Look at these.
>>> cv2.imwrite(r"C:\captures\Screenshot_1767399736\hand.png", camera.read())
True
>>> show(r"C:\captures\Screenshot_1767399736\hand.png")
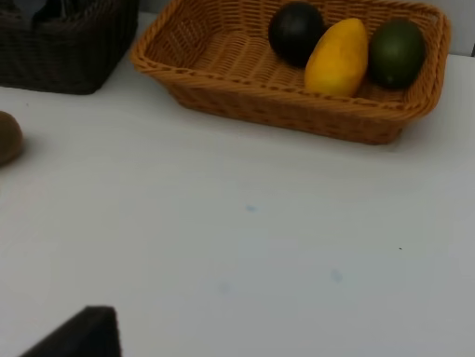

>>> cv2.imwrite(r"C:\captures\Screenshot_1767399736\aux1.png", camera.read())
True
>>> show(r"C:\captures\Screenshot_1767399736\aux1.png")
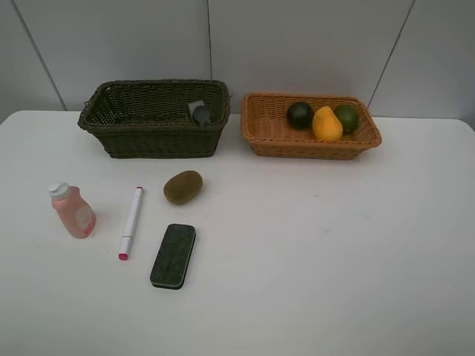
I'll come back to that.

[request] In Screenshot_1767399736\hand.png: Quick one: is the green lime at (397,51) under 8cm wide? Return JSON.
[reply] {"result": true}
